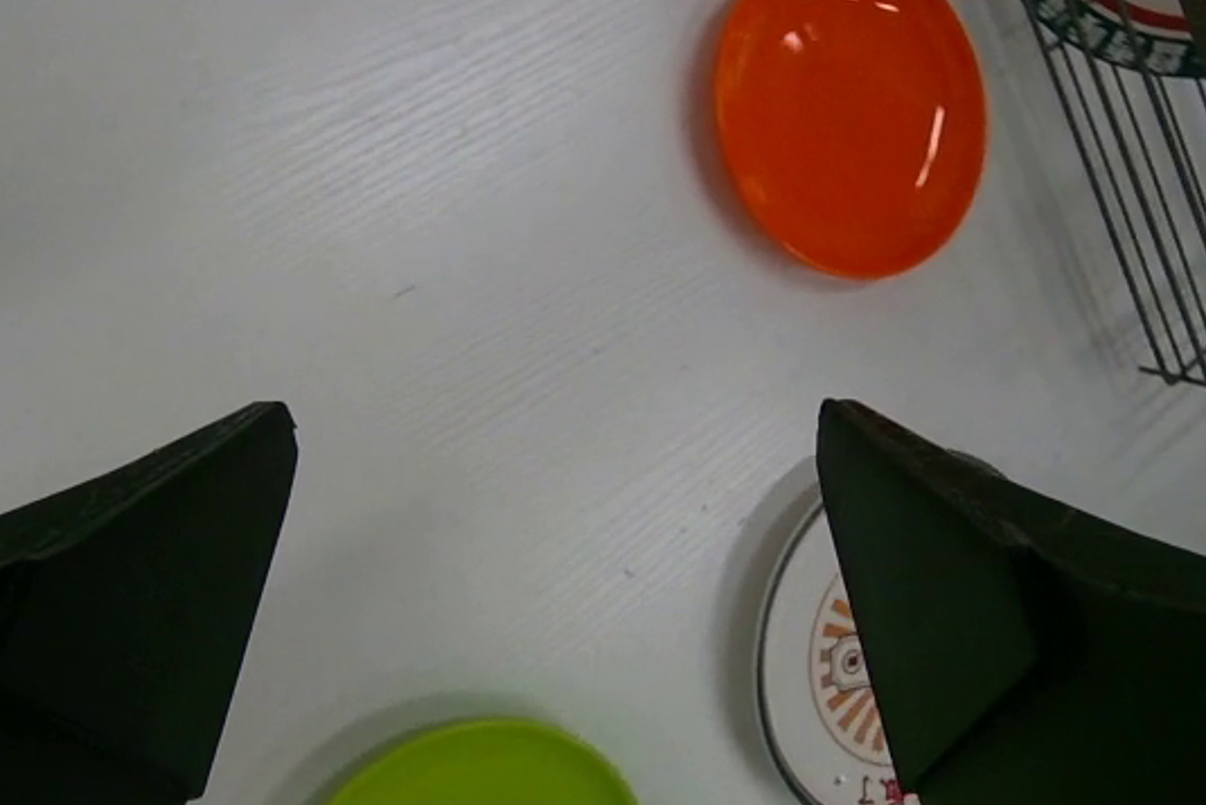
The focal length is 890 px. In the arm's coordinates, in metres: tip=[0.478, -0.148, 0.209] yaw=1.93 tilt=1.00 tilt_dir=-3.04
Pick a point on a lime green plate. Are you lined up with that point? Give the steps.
Lime green plate: at (483, 785)
Spot straight below the gripper: (376, 396)
Offset right in the picture ≈ 0.042 m
Offset up in the picture ≈ -0.148 m
Picture right, in the arm's axes = (cos(yaw), sin(yaw)) = (cos(1.93), sin(1.93)) = (-0.352, 0.936)
Picture up, in the arm's axes = (-sin(yaw), cos(yaw)) = (-0.936, -0.352)
Move = offset right · picture right + offset up · picture up = 0.042 · (-0.352, 0.936) + (-0.148) · (-0.936, -0.352) = (0.124, 0.091) m
Goal = tip + move = (0.478, -0.148) + (0.124, 0.091) = (0.602, -0.057) m
Length of the move = √(0.124² + 0.091²) = 0.154 m
Lined up (within 0.02 m)? 0.154 ≥ 0.02, so no
